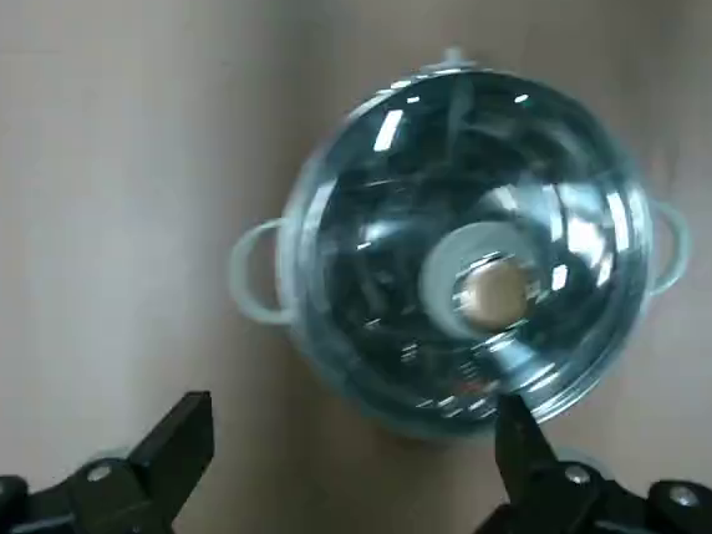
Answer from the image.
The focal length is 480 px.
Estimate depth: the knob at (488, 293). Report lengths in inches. Maybe 9.6 in.
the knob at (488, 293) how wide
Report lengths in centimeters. That'd be about 3.7 cm.
